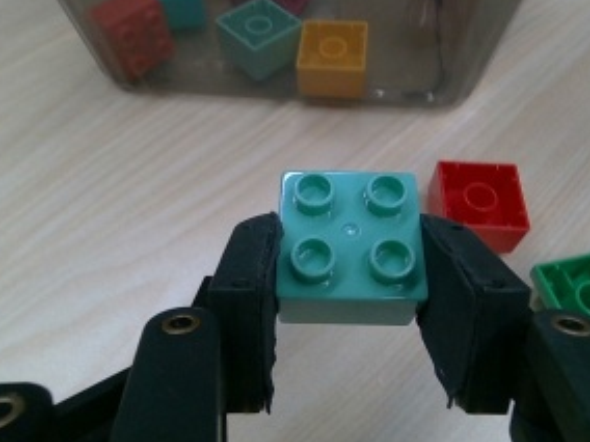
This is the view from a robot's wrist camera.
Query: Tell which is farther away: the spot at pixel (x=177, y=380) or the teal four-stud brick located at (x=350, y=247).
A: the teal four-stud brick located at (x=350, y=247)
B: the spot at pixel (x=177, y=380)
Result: A
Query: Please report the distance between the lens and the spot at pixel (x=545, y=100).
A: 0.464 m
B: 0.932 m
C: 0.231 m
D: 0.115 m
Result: C
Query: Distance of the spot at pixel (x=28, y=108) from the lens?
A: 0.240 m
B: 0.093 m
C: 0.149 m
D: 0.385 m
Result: A
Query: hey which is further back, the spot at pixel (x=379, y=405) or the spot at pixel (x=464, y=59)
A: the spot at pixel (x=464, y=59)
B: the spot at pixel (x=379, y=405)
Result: A
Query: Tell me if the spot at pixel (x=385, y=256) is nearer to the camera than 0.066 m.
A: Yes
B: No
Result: B
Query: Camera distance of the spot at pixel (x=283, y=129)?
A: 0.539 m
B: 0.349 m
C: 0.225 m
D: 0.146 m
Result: C
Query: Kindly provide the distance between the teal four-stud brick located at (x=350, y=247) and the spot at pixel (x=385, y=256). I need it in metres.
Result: 0.008 m
